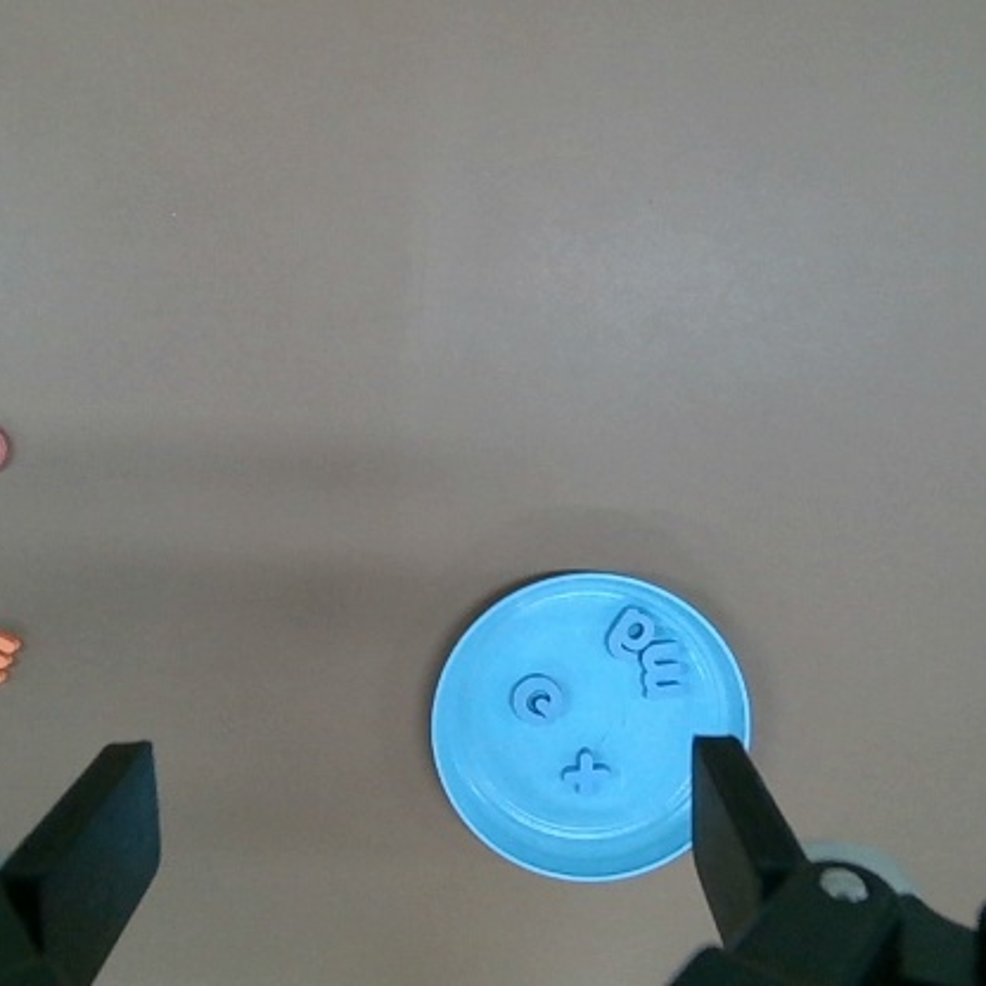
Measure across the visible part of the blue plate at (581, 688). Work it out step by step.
Physical size: about 19.7 cm
Opposite edges: (509, 856), (661, 588)
Size in pixels = sqrt((661 - 509)^2 + (856 - 588)^2) = 308 px
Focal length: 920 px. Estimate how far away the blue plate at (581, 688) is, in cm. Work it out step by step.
Depth = focal length * physical size / size in pixels = 920 * 19.7 / 308 = 58.8 cm
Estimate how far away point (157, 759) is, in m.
0.597
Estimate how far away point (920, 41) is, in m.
0.559
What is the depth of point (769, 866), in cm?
11.2
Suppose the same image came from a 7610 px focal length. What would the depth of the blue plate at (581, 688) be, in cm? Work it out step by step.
Depth = focal length * physical size / size in pixels = 7610 * 19.7 / 308 = 486.7 cm
